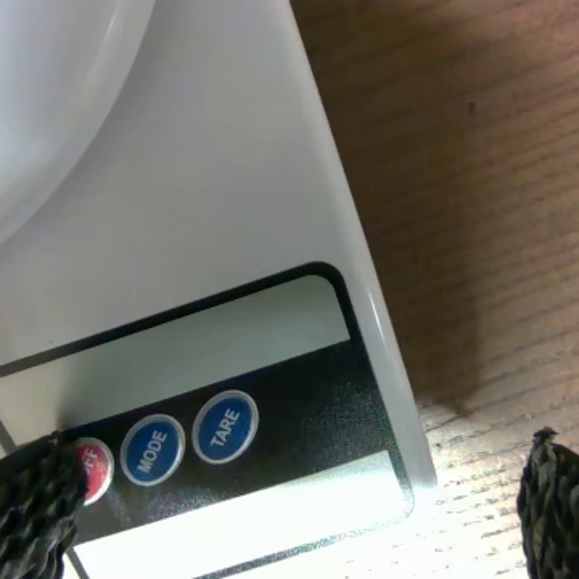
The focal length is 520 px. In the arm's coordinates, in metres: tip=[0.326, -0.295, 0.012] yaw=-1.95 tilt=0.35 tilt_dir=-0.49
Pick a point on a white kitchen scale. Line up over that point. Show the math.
White kitchen scale: at (164, 328)
Going straight down, the gripper lands at: (300, 468)
Offset right in the image ≈ -0.024 m
Offset up in the image ≈ 0.027 m
Image right, in the arm's axes = (cos(yaw), sin(yaw)) = (cos(-1.95), sin(-1.95)) = (-0.370, -0.929)
Image up, in the arm's axes = (-sin(yaw), cos(yaw)) = (0.929, -0.370)
Move = offset right × image right + offset up × image up = -0.024 × (-0.370, -0.929) + 0.027 × (0.929, -0.370) = (0.034, 0.012) m
Target = tip + move = (0.326, -0.295) + (0.034, 0.012) = (0.360, -0.283) m
Distance to move = √(0.034² + 0.012²) = 0.036 m
Lined up before moving (within 0.02 m)? 0.036 ≥ 0.02, so no
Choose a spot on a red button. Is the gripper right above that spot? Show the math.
Red button: at (94, 451)
Going straight down, the gripper lands at: (300, 468)
Offset right in the image ≈ -0.038 m
Offset up in the image ≈ 0.003 m
Image right, in the arm's axes = (cos(yaw), sin(yaw)) = (cos(-1.95), sin(-1.95)) = (-0.370, -0.929)
Image up, in the arm's axes = (-sin(yaw), cos(yaw)) = (0.929, -0.370)
Move = offset right × image right + offset up × image up = -0.038 × (-0.370, -0.929) + 0.003 × (0.929, -0.370) = (0.017, 0.034) m
Target = tip + move = (0.326, -0.295) + (0.017, 0.034) = (0.343, -0.261) m
Distance to move = √(0.017² + 0.034²) = 0.038 m
Lined up (within 0.02 m)? 0.038 ≥ 0.02, so no
